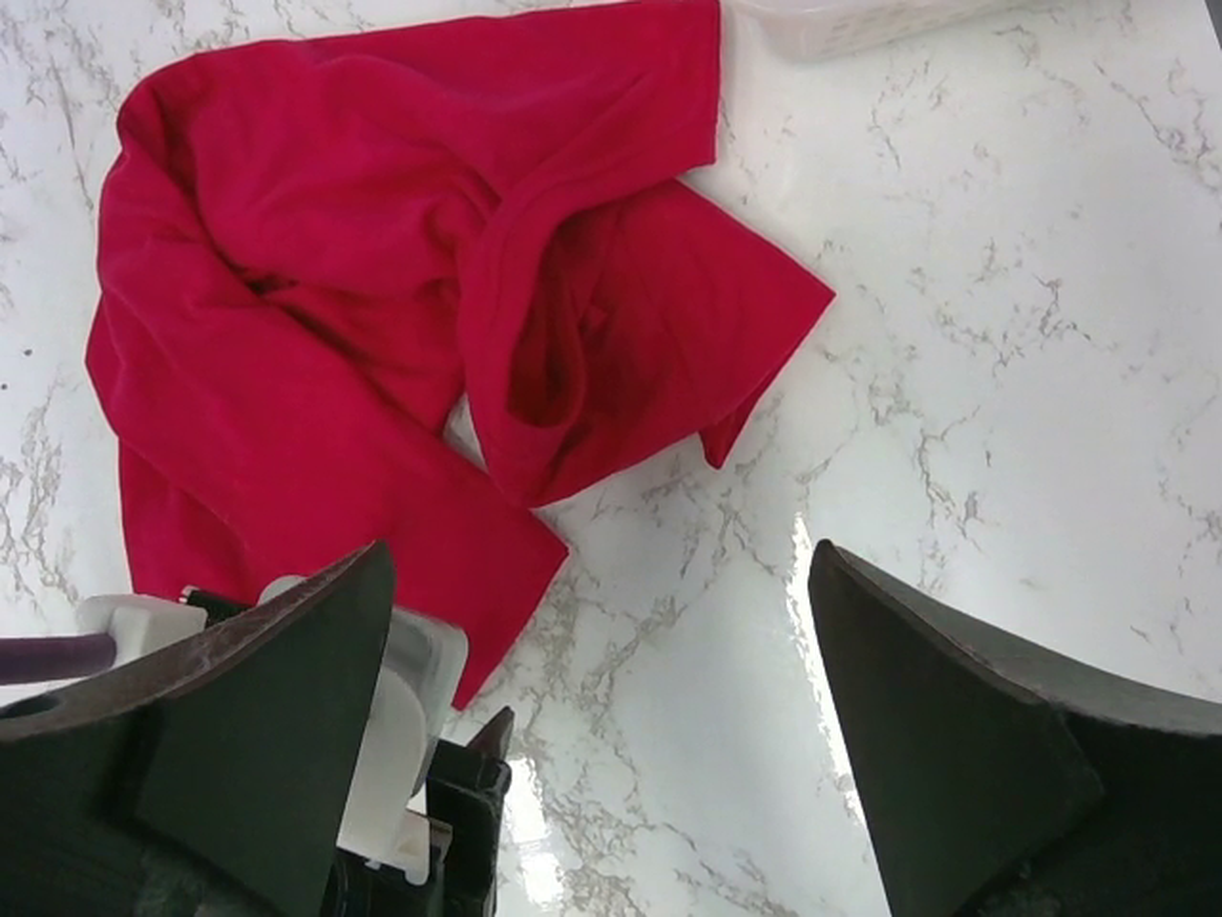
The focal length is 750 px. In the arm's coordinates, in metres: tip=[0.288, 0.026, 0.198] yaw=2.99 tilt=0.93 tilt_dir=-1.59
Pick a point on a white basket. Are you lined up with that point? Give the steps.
White basket: at (837, 33)
Spot straight below the gripper: (672, 529)
Error right in the image ≈ 0.072 m
Error up in the image ≈ 0.202 m
Image right, in the arm's axes = (cos(yaw), sin(yaw)) = (cos(2.99), sin(2.99)) = (-0.989, 0.151)
Image up, in the arm's axes = (-sin(yaw), cos(yaw)) = (-0.151, -0.989)
Move = error right × image right + error up × image up = 0.072 × (-0.989, 0.151) + 0.202 × (-0.151, -0.989) = (-0.102, -0.189) m
Goal = tip + move = (0.288, 0.026) + (-0.102, -0.189) = (0.186, -0.163) m
Distance to move = √((-0.102)² + (-0.189)²) = 0.215 m
Lined up (within 0.02 m)? 0.215 ≥ 0.02, so no
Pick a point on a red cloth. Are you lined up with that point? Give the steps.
Red cloth: at (363, 228)
Spot straight below the gripper: (672, 529)
Error right in the image ≈ -0.124 m
Error up in the image ≈ 0.127 m
Image right, in the arm's axes = (cos(yaw), sin(yaw)) = (cos(2.99), sin(2.99)) = (-0.989, 0.151)
Image up, in the arm's axes = (-sin(yaw), cos(yaw)) = (-0.151, -0.989)
Move = error right × image right + error up × image up = -0.124 × (-0.989, 0.151) + 0.127 × (-0.151, -0.989) = (0.103, -0.144) m
Goal = tip + move = (0.288, 0.026) + (0.103, -0.144) = (0.391, -0.118) m
Distance to move = √(0.103² + (-0.144)²) = 0.177 m
Lined up (within 0.02 m)? 0.177 ≥ 0.02, so no
